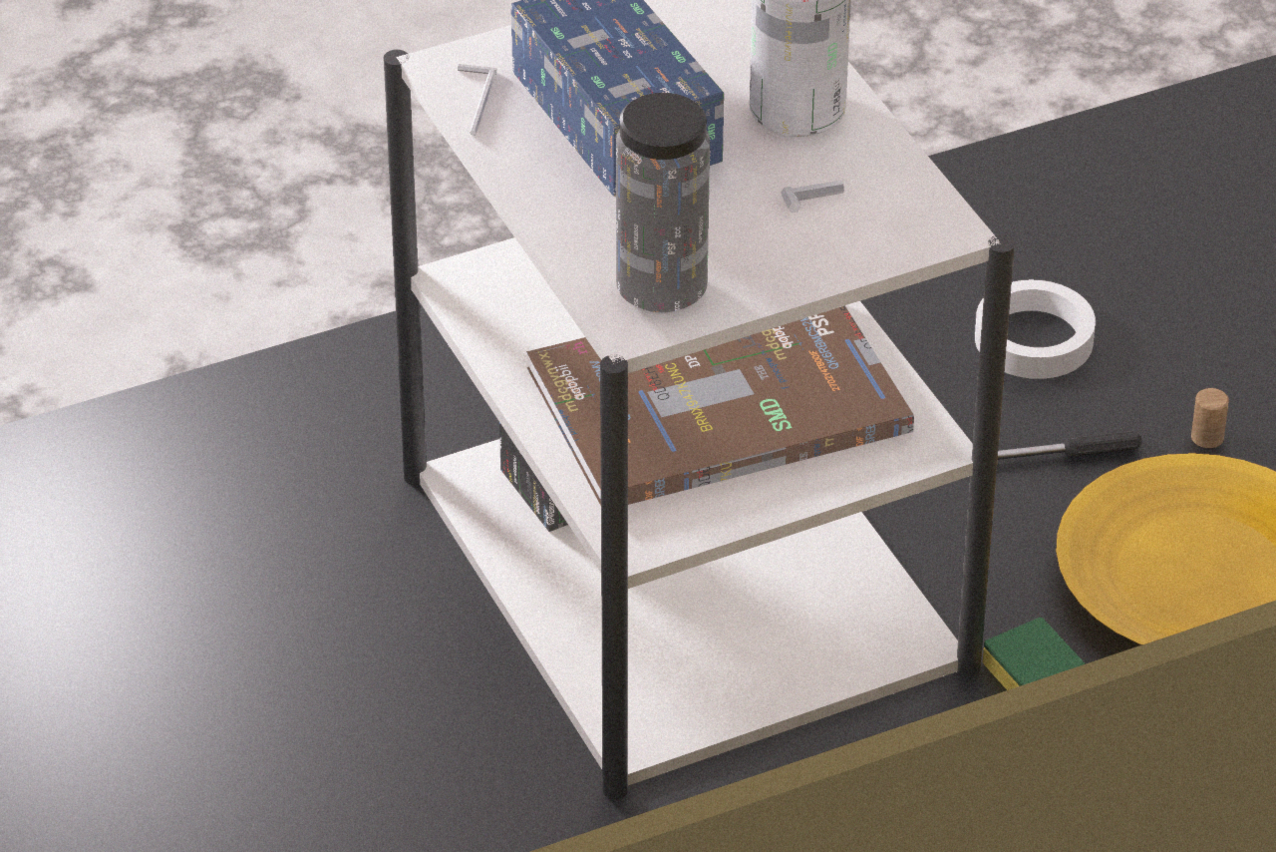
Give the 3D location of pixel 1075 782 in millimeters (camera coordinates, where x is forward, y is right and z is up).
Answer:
(2720, 283, -231)

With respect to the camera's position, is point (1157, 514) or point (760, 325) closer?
point (760, 325)

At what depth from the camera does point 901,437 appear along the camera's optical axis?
10.373 ft

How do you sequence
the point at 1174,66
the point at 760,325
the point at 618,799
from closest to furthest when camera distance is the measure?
the point at 760,325 < the point at 618,799 < the point at 1174,66

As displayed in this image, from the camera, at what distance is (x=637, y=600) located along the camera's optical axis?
3.33 meters

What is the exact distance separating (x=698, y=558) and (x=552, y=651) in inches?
10.04

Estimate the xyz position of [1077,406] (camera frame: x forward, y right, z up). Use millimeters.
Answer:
(3520, 368, 16)

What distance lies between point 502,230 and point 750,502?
2041 mm

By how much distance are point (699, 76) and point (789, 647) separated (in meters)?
0.50

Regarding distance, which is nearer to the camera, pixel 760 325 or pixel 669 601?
pixel 760 325

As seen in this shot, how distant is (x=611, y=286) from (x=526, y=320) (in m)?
0.30

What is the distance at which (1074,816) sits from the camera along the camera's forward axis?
107.98 inches

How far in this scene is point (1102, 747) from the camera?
106.64 inches

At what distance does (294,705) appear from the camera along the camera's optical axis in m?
3.26

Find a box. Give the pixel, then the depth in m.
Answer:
(604, 71), 3.046 m

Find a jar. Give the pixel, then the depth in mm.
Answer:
(662,203), 2872 mm

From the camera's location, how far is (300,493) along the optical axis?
3440 millimetres

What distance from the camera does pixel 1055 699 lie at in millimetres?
2656

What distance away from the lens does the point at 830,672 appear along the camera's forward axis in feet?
10.73
